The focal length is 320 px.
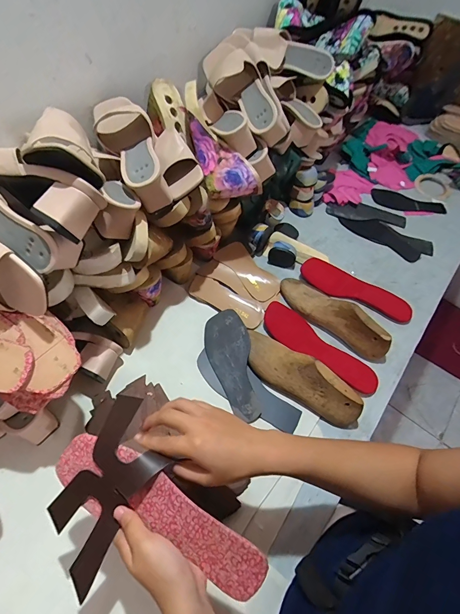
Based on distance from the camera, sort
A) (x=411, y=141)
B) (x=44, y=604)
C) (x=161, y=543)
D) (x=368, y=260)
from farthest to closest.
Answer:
(x=411, y=141) → (x=368, y=260) → (x=44, y=604) → (x=161, y=543)

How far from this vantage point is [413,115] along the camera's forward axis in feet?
3.97

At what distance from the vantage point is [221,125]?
24.27 inches

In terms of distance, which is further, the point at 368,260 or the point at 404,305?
the point at 368,260

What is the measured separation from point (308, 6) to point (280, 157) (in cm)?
37.7

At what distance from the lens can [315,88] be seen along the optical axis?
2.483 feet

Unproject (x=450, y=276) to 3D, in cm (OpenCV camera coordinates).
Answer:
(52.4, -7.3, 76.8)

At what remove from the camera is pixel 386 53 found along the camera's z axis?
1.07 m

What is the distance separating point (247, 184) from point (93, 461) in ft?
1.62

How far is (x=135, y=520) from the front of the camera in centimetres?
32.6

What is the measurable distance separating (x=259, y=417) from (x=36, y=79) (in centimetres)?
62.9

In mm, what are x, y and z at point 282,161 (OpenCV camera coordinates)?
(127, -353, 785)

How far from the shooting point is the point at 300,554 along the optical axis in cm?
44.2

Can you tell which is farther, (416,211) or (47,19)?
(416,211)

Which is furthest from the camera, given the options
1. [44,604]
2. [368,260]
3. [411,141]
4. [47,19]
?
[411,141]

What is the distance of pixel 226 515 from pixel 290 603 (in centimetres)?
12.1

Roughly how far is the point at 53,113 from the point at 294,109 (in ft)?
1.70

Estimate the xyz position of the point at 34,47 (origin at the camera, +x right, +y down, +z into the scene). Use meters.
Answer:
(-0.279, -0.370, 0.463)

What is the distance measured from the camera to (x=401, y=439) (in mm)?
1299

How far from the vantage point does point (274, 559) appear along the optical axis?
433 mm

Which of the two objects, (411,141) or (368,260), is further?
(411,141)

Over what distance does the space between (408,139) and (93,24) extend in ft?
3.39

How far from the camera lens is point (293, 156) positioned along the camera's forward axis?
0.77 meters
